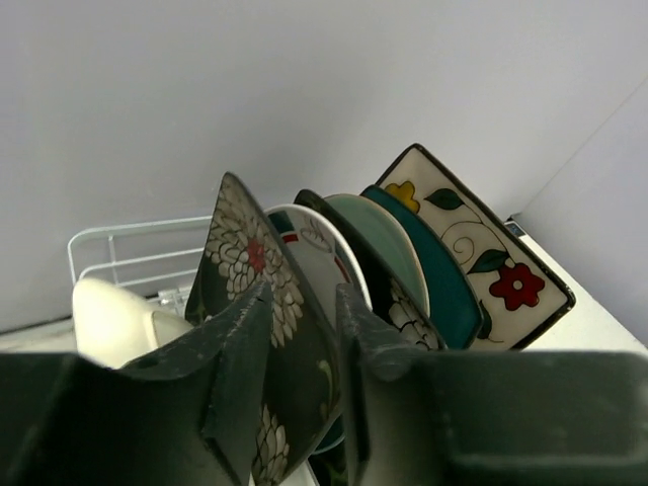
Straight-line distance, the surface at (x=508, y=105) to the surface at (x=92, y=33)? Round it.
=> 18 inches.
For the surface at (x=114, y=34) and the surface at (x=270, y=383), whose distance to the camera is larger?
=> The surface at (x=270, y=383).
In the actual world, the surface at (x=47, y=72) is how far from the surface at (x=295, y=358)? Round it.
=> 9 inches.
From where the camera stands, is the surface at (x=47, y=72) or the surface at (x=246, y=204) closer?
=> The surface at (x=47, y=72).
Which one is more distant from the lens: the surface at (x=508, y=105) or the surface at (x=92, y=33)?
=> The surface at (x=508, y=105).
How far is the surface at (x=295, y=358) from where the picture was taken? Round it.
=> 11 inches.
